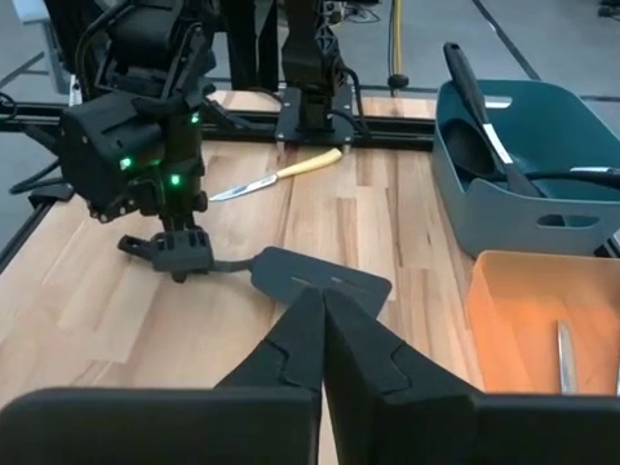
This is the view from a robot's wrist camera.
The camera is separated from the point at (80, 184) by 32.4 centimeters.
The camera is separated from the point at (420, 107) by 78.6 centimeters.
The camera is separated from the point at (101, 296) by 46.0 centimeters.
The camera is separated from the point at (14, 277) by 47.4 centimeters.
The camera is separated from the point at (593, 233) by 45.8 centimeters.
The camera is separated from the point at (8, 268) by 48.3 centimeters.
In this image, the depth of the point at (525, 151) is roughly 66.0 centimeters.
The distance from the point at (14, 277) to the point at (593, 233) is 65.2 centimeters.
